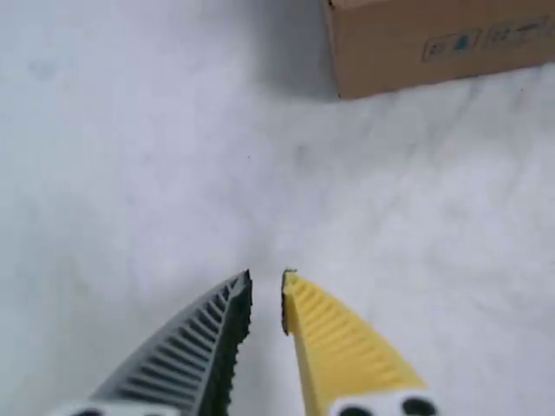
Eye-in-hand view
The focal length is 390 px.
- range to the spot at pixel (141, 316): 7 inches
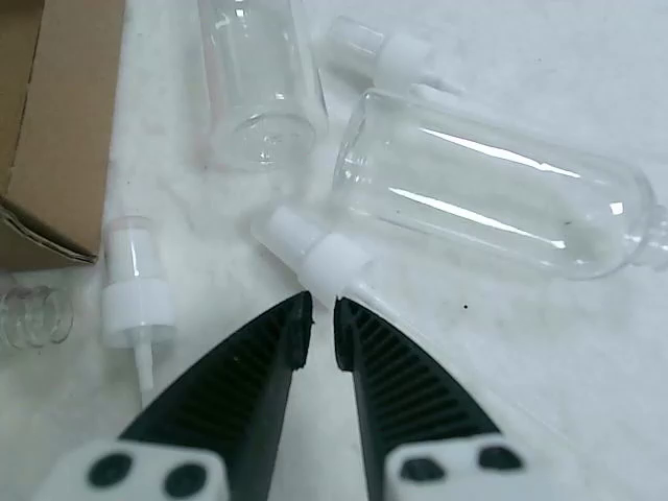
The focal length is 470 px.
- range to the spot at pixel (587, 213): 7 inches
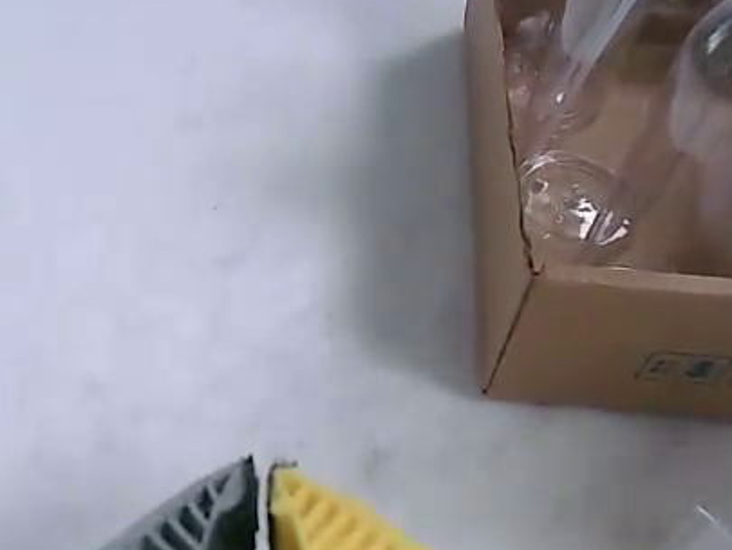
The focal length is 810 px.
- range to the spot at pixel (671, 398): 10 inches
